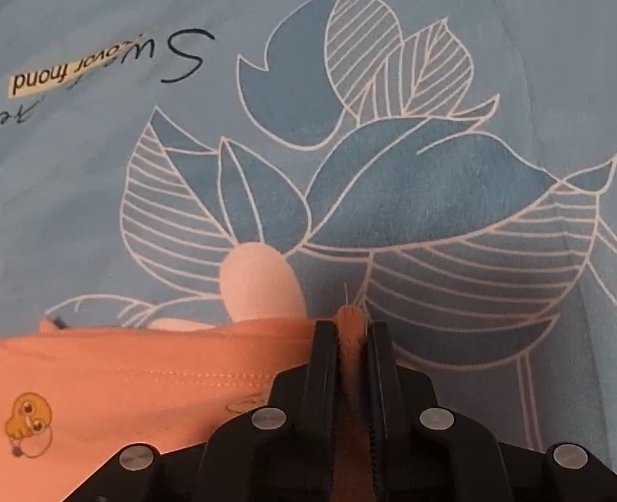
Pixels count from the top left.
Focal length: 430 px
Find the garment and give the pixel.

(73, 405)

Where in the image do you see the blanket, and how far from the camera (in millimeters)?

(566, 24), 138 mm

